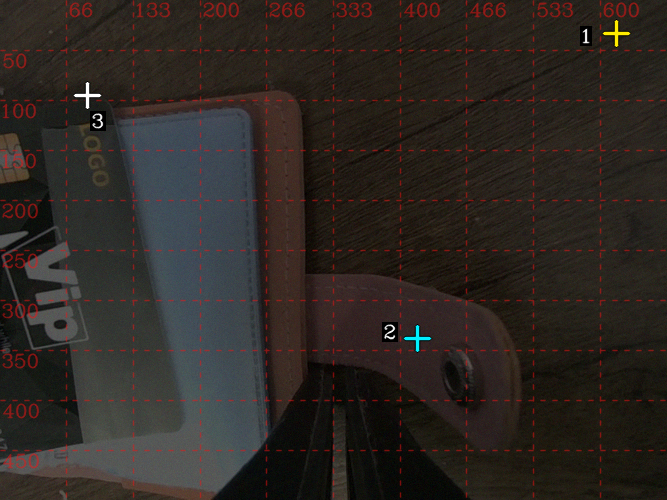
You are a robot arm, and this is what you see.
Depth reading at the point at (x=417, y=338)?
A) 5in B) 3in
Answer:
B) 3in
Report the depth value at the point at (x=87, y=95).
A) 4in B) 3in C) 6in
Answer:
A) 4in
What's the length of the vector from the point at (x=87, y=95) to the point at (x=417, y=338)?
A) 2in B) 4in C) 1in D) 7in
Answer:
B) 4in
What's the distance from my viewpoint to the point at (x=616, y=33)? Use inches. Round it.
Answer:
3in
